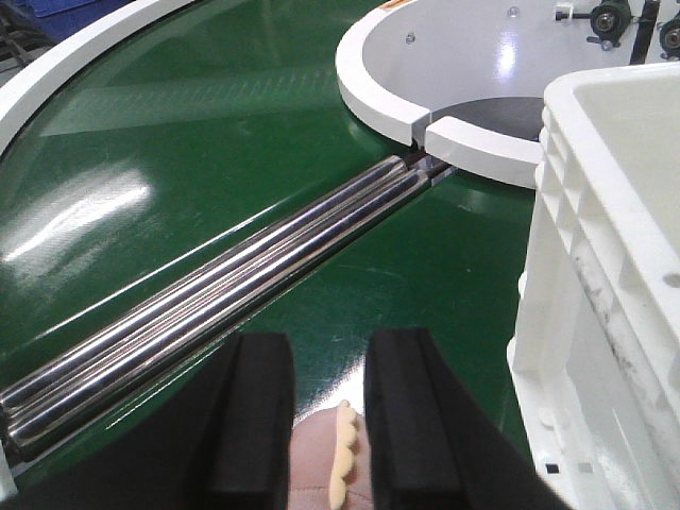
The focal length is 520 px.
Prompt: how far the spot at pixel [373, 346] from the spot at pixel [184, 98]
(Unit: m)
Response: 0.795 m

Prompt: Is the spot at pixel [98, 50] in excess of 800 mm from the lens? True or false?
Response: true

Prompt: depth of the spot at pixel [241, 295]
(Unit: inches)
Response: 19.8 in

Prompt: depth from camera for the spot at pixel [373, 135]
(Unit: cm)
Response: 67.3 cm

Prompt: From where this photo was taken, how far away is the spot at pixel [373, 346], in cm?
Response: 10.4 cm

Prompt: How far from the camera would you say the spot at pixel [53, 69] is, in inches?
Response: 35.7 in

